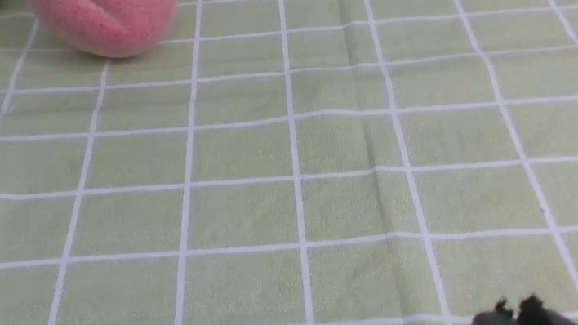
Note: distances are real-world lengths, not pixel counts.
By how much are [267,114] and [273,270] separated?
0.094 metres

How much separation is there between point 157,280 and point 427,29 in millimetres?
201

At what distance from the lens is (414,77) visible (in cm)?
36.0

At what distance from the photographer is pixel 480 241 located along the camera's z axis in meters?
0.281

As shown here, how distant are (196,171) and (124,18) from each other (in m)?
0.091

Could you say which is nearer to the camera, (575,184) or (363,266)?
(363,266)

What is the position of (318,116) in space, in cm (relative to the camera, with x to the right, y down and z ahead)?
(1.4, -2.1, 34.3)

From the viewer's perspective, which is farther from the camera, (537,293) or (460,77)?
(460,77)

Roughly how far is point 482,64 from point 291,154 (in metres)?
0.108

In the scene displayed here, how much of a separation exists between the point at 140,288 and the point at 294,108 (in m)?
0.120

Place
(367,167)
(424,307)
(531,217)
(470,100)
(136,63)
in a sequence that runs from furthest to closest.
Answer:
(136,63)
(470,100)
(367,167)
(531,217)
(424,307)

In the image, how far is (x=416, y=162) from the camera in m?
0.316

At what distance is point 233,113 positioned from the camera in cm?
34.9

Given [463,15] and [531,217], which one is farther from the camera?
[463,15]

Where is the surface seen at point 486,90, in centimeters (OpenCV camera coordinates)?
(8.9, -3.3, 34.9)

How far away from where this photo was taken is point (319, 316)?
260 mm

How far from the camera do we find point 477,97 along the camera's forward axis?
34.5cm

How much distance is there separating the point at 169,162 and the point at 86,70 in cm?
9.1

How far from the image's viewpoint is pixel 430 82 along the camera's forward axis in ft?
1.169

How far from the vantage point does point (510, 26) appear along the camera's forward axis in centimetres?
38.6

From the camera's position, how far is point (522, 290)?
10.39 inches

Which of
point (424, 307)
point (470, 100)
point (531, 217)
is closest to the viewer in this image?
point (424, 307)

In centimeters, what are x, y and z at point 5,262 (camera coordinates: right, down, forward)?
(-11.3, 4.0, 28.7)
